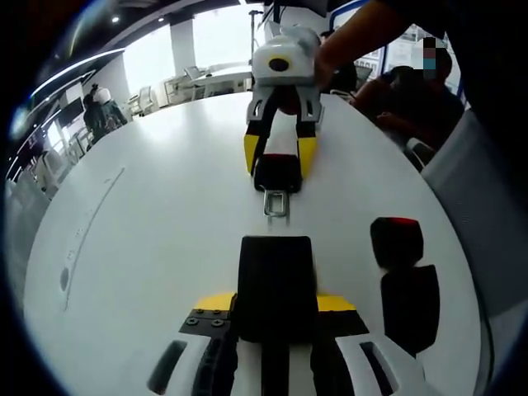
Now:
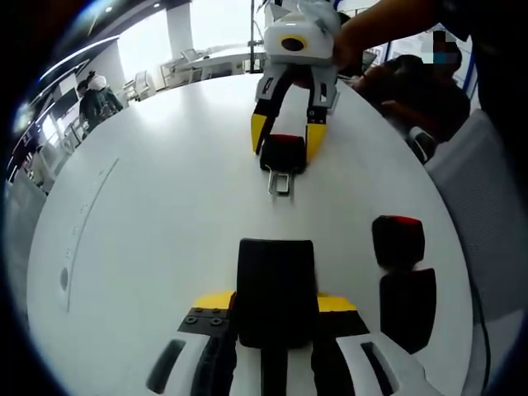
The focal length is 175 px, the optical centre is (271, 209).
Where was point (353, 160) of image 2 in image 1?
[349, 169]
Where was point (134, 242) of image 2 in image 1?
[136, 249]
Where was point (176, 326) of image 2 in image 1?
[178, 327]
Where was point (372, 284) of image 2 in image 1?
[373, 283]
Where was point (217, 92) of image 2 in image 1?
[217, 110]
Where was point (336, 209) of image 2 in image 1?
[333, 215]
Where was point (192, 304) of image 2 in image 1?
[193, 305]
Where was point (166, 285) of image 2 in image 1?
[166, 289]
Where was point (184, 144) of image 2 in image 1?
[187, 159]
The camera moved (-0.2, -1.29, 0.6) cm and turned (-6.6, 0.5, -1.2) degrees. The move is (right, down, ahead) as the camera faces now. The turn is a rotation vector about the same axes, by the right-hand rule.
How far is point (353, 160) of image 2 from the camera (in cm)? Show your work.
Match in image 1: (349, 169)
Lens distortion: too large to triangulate
Depth: about 20.7 cm
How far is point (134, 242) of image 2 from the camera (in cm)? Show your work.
Match in image 1: (136, 249)
Lens distortion: too large to triangulate
Depth: about 14.4 cm
